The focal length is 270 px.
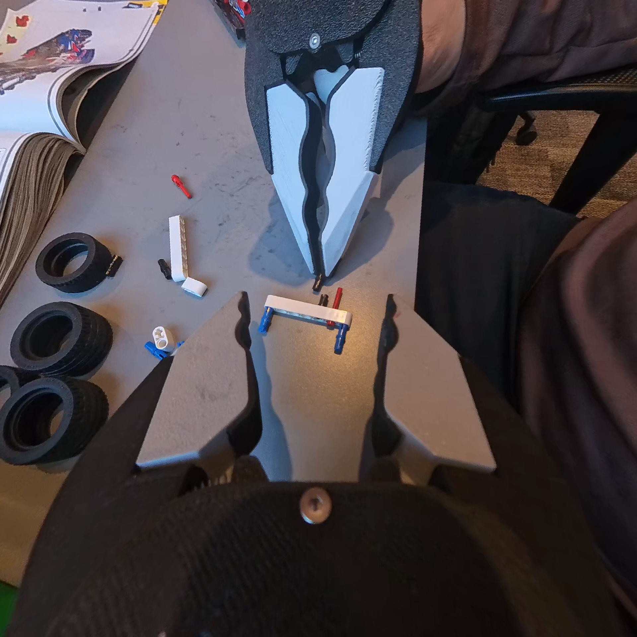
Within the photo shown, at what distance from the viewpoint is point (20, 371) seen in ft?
0.517

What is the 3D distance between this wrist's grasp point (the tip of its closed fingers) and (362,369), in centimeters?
5.2

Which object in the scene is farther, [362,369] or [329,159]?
[329,159]

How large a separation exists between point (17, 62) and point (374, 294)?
453mm

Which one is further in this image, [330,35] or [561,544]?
[330,35]

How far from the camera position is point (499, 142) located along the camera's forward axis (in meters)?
0.763

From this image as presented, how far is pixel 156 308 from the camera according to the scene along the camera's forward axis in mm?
180

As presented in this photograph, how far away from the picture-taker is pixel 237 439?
0.069m

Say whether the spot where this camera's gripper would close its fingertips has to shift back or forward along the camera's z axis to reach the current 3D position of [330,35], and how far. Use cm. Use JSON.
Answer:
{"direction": "back", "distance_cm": 3.3}

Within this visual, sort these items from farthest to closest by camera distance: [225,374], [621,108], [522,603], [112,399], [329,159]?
[621,108] → [329,159] → [112,399] → [225,374] → [522,603]

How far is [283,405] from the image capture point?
0.153 metres

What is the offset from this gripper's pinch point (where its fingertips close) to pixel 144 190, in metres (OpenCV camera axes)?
(-0.142, -0.090, 0.067)

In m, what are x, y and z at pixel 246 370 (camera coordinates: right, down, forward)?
(-0.023, 0.016, 0.085)

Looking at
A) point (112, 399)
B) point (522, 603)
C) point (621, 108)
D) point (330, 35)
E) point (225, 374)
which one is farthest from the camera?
point (621, 108)

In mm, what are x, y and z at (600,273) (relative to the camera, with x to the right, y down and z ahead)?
(196, -31, 186)

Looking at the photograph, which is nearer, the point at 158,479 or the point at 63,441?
the point at 158,479

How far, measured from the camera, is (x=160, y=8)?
322 millimetres

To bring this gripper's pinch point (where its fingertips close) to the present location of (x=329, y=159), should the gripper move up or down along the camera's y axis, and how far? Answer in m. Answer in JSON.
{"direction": "up", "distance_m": 0.108}

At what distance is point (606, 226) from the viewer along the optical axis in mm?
207

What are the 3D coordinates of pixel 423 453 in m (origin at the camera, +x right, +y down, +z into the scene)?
(0.025, 0.032, 0.063)

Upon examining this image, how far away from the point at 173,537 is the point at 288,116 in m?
0.175

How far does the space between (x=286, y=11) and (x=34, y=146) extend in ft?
0.703

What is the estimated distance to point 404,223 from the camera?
0.190 metres

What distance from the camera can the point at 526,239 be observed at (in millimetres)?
272

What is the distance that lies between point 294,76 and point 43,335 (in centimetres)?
20.9

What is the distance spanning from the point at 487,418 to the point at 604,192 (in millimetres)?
1444

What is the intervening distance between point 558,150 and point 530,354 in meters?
1.350
